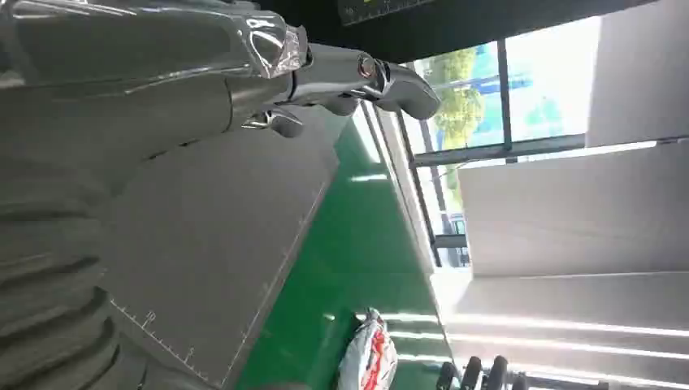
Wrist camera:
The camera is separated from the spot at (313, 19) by 35.7cm.
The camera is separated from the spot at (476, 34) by 31.9cm.
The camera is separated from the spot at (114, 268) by 20.9cm.
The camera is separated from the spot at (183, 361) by 23.8cm.
